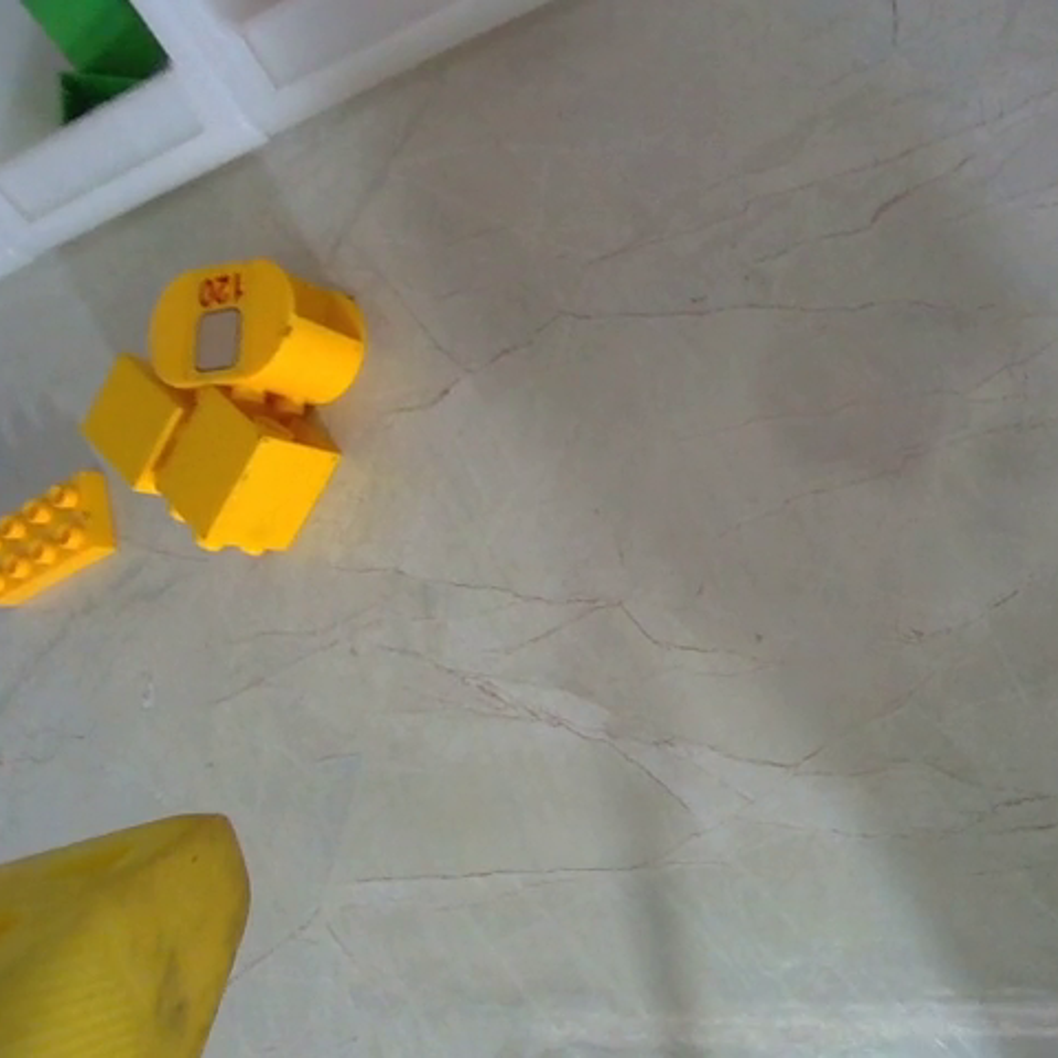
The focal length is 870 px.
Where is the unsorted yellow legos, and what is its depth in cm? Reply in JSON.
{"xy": [243, 468], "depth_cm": 25.6}
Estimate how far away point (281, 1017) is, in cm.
26.9
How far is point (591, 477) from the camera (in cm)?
24.3
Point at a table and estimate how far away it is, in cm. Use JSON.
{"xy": [845, 552], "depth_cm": 21.2}
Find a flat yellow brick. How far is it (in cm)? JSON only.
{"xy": [47, 538], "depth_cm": 32.3}
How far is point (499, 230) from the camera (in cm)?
26.5
